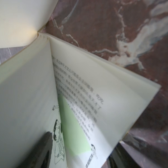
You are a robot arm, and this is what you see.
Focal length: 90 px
How far away does point (90, 157) sit from the point where this was shot in metres? No need to be exact. Number only.
0.13
Work out which of point (38, 30) and point (97, 12) is closer to the camera.
point (97, 12)
From the camera, how far is point (120, 11) in metres? No need to be exact. Number only.
0.07
depth from camera for point (87, 151)
In metres, please. No need to be exact. Number only.
0.13
From where this photo was taken, how far away is point (111, 152) in metres? No need to be exact. Number only.
0.08
Point (80, 160) is less than 0.07 m from camera, true?
nope
What is the true 3D distance from point (120, 11) to point (38, 30) in metres? No need to be exact. Number only.
0.10
